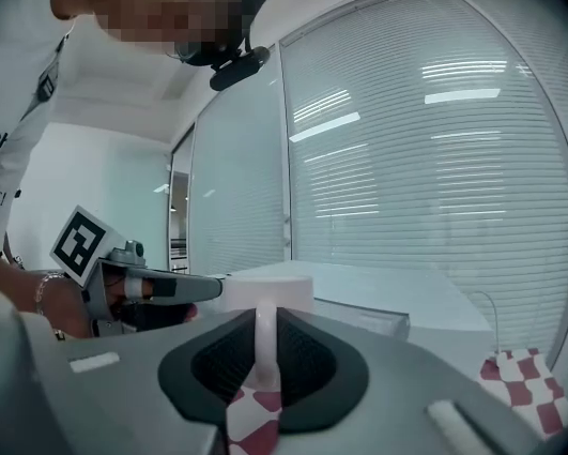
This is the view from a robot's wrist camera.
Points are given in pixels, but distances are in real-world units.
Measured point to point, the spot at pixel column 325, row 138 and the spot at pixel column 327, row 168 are 5.5 in apart.
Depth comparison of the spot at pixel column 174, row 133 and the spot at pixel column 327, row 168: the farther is the spot at pixel column 174, row 133.
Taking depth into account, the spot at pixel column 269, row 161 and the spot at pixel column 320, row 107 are 14.4 in apart.
